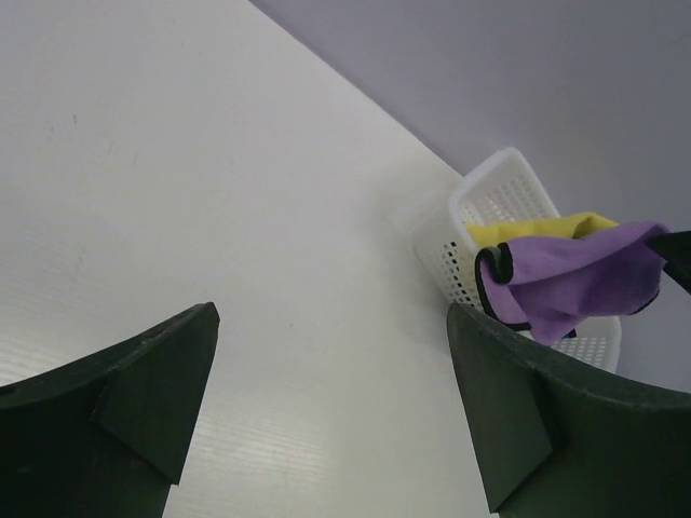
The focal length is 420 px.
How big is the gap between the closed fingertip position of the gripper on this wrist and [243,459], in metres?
0.254

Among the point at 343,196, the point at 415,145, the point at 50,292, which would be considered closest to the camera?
the point at 50,292

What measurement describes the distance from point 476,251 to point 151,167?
0.347m

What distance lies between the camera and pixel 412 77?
592mm

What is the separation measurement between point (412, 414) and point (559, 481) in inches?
16.61

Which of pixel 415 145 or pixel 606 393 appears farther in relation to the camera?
pixel 415 145

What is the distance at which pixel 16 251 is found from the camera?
0.296 m

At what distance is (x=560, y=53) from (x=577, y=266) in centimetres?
27.3

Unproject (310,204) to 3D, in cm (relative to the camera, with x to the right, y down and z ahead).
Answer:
(-4.3, -6.9, 48.3)

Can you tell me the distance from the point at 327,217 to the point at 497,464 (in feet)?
1.334

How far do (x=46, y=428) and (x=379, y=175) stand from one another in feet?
1.777

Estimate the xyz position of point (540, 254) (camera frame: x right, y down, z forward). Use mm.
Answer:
(216, -12, 475)

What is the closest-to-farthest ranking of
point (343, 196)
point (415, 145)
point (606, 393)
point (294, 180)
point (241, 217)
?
point (606, 393), point (241, 217), point (294, 180), point (343, 196), point (415, 145)

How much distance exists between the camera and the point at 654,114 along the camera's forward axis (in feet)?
1.881

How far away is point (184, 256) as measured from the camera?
370 millimetres

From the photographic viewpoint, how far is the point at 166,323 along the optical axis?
122mm

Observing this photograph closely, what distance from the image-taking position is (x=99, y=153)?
35.4cm

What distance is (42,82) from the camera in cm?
34.3

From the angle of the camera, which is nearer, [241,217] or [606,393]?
[606,393]

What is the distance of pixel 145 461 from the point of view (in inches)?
3.84

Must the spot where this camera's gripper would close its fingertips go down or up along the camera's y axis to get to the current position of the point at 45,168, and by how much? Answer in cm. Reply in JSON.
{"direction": "up", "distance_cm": 9.1}

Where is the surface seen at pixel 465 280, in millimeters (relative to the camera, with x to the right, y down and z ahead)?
(144, 18, 520)

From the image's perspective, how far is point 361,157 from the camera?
22.35 inches

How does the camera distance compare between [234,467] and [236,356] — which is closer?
[234,467]

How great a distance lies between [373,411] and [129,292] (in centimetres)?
26.3

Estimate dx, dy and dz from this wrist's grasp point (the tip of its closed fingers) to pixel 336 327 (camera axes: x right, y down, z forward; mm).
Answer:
(-7, 50, 299)

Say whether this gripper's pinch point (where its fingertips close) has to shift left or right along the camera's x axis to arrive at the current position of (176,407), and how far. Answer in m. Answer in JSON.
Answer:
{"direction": "left", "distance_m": 0.041}
